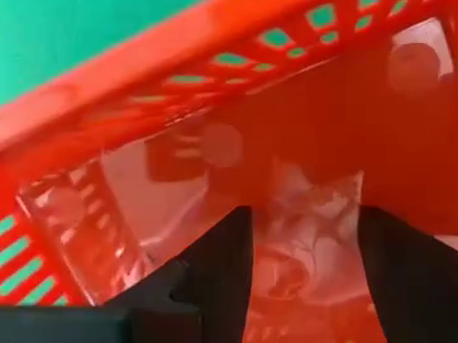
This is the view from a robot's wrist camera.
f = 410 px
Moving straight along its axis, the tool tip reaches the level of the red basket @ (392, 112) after 0.007 m.
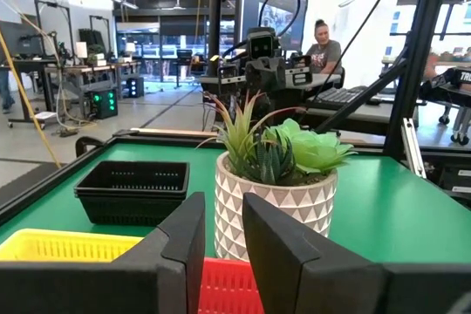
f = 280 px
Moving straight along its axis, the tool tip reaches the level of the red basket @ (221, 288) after 0.096 m.
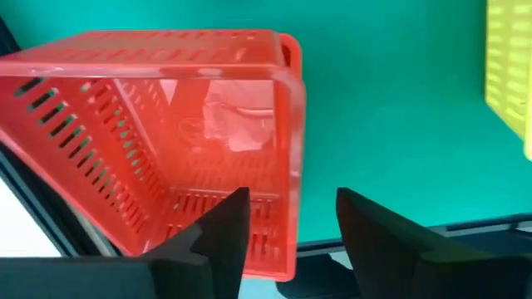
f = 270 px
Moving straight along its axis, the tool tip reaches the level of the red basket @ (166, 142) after 0.107 m.
